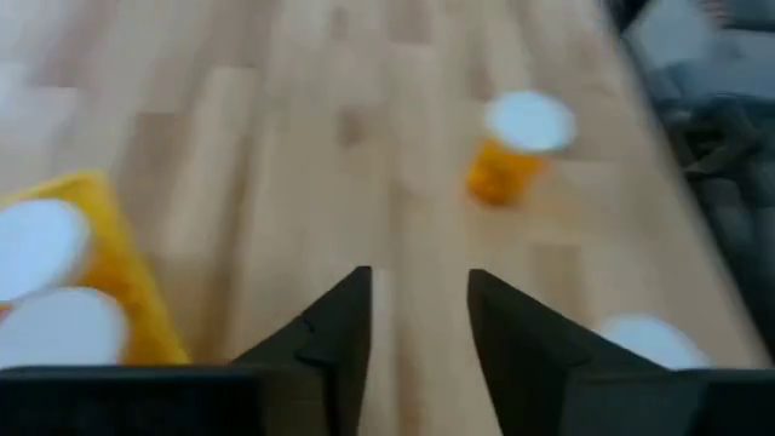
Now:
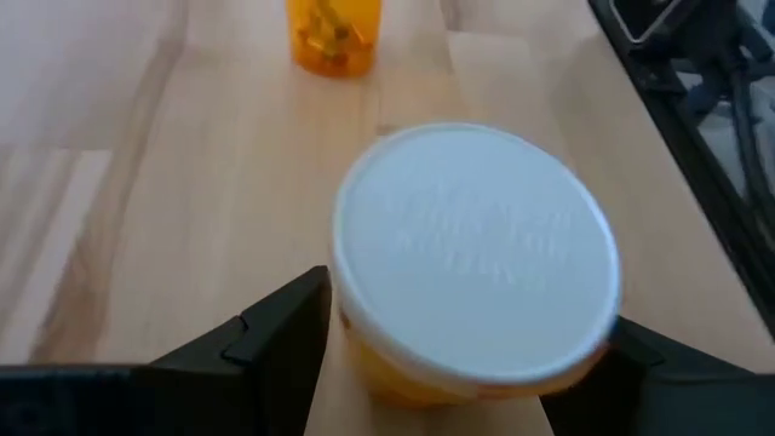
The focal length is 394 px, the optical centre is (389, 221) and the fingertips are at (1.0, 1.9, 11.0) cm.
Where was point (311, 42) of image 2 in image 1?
[491, 187]
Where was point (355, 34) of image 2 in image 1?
[517, 182]
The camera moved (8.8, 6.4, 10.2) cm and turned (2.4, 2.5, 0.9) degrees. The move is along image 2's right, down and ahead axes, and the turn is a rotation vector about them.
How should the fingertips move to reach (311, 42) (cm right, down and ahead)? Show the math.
Match in image 1: (491, 187)
Lens distortion: small
Without the rotation = (491, 187) rotated by (-2.4, -2.5, -0.9) degrees = (472, 202)
Shift in x = 472 − 311 = 161 px
Pixels from centre = 472 − 389 = 83 px
Depth = (focal length × move right − pixels from centre × move ahead) / shift = (394 × 8.8 − 83 × 10.2) / 161 = (3467.2 − 846.6) / 161 = 2620.6 / 161 = 16.3 cm
Right of the camera = (x − centre x) × depth / focal length = (311 − 389) × 16.3 / 394 = -3.2 cm
Down from the camera = (y − centre y) × depth / focal length = (42 − 221) × 16.3 / 394 = -7.4 cm
Offset = (right, down, depth) − fingertips = (-3.2, -7.4, 16.3) − (1.0, 1.9, 11.0) = (-4.2, -9.3, 5.3) cm
Is that point where the fingertips would close? no
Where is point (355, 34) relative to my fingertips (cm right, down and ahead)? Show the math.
Match in image 1: (517, 182)
Lens distortion: small
Without the rotation = (517, 182) rotated by (-2.4, -2.5, -0.9) degrees = (497, 197)
Shift in y = 197 − 34 = 163 px
Pixels from centre = 197 − 221 = -24 px
Depth = (focal length × move down − pixels from centre × move ahead) / shift = (394 × 6.4 − (-24) × 10.2) / 163 = (2521.6 − (-244.8)) / 163 = 2766.4 / 163 = 17.0 cm
Right of the camera = (x − centre x) × depth / focal length = (355 − 389) × 17.0 / 394 = -1.5 cm
Down from the camera = (y − centre y) × depth / focal length = (34 − 221) × 17.0 / 394 = -8.1 cm
Offset = (right, down, depth) − fingertips = (-1.5, -8.1, 17.0) − (1.0, 1.9, 11.0) = (-2.5, -10.0, 6.0) cm
Is that point where the fingertips would close? no
